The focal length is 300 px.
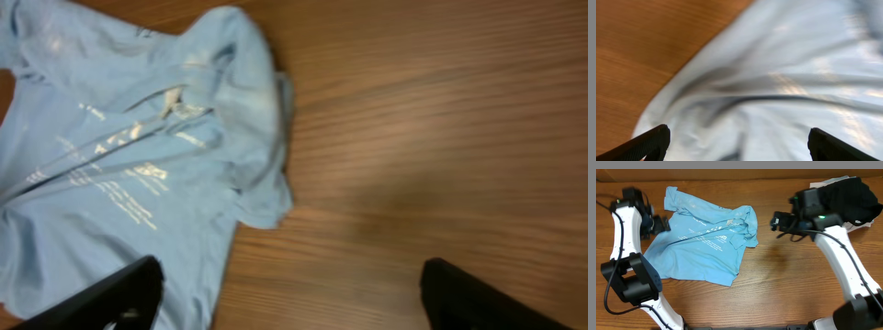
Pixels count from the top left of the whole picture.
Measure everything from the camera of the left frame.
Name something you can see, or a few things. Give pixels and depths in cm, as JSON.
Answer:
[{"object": "shirt", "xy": [120, 174], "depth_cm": 36.6}]

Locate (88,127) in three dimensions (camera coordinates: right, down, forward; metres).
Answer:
(-0.264, -0.047, 0.385)

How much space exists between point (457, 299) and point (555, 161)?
0.722 feet

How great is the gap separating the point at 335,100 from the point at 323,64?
0.04 meters

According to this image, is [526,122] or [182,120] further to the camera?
[182,120]

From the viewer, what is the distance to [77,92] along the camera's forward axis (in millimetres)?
392

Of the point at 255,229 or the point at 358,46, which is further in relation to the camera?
the point at 255,229

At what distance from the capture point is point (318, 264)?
0.28 metres

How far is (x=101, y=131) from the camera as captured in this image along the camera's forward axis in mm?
378

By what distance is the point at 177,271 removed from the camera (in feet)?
1.11

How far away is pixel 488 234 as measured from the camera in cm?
23.8

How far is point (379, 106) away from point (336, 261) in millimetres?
149

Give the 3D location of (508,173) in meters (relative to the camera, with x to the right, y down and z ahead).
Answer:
(0.172, 0.007, 0.234)

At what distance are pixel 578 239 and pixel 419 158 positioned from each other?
0.12 metres

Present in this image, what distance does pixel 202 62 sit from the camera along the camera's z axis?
32.7 centimetres

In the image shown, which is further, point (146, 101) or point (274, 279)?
point (146, 101)

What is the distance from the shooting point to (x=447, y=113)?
0.815 ft

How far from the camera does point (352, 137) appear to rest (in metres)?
0.27
